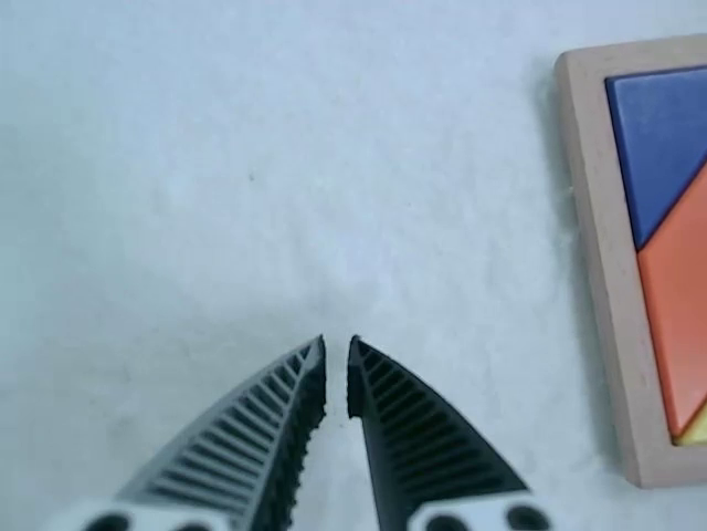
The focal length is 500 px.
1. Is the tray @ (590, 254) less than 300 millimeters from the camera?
yep
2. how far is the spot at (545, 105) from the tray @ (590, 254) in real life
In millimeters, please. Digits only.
46
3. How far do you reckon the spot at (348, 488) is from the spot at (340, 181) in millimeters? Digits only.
88
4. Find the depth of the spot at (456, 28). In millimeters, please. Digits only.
152
